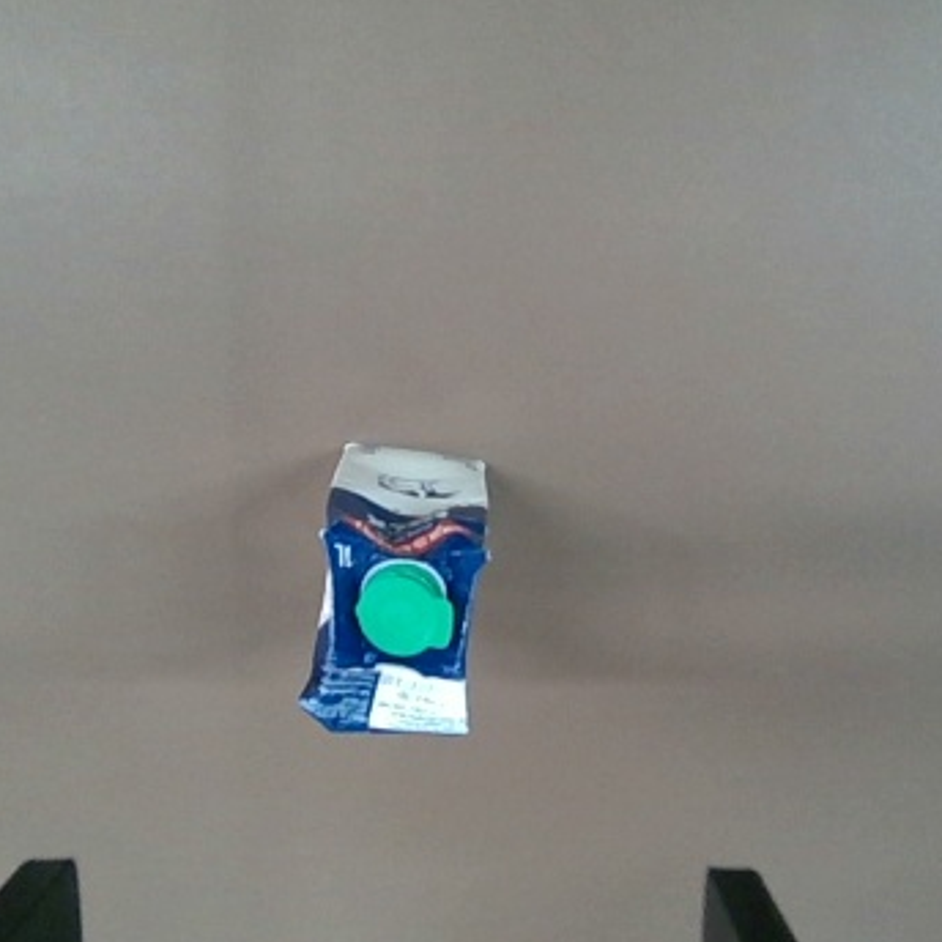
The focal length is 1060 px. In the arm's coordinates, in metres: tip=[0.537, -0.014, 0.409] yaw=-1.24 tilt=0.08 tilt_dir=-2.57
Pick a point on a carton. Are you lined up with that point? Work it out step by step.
Carton: pixel (398, 625)
Going straight down, the gripper lands at: (425, 541)
Gap right in the picture: about -0.010 m
Gap up in the picture: about -0.024 m
Picture right, in the arm's axes = (cos(yaw), sin(yaw)) = (cos(-1.24), sin(-1.24)) = (0.325, -0.946)
Picture up, in the arm's axes = (-sin(yaw), cos(yaw)) = (0.946, 0.325)
Move = gap right * picture right + gap up * picture up = -0.010 * (0.325, -0.946) + (-0.024) * (0.946, 0.325) = (-0.026, 0.002) m
Target = tip + move = (0.537, -0.014) + (-0.026, 0.002) = (0.511, -0.012) m
Length of the move = sqrt((-0.026)^2 + 0.002^2) = 0.026 m
Lined up (within 0.02 m)? 0.026 >= 0.02, so no
